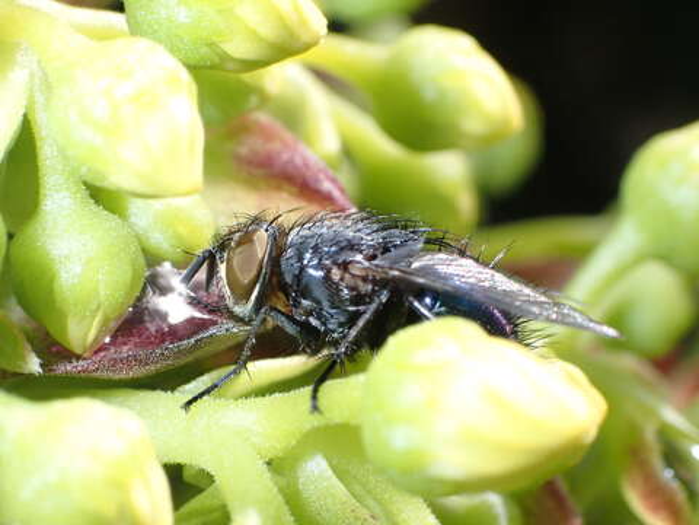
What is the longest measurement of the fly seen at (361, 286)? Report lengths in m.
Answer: 0.012
